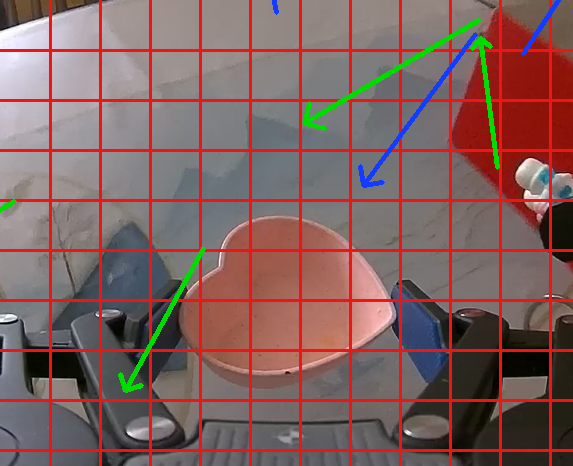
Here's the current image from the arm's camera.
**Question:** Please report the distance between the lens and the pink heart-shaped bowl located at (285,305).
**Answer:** 0.15 m

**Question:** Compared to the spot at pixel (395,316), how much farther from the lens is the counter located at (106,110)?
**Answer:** 0.18 m

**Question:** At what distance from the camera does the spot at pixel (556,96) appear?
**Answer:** 0.22 m

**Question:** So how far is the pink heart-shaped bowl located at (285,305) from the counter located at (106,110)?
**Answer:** 0.23 m

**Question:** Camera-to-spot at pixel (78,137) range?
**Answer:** 0.29 m

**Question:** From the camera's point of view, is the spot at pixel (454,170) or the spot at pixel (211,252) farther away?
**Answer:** the spot at pixel (454,170)

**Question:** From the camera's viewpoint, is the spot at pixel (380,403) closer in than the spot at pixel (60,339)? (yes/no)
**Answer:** no

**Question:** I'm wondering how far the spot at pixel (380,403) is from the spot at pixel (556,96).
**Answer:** 0.19 m

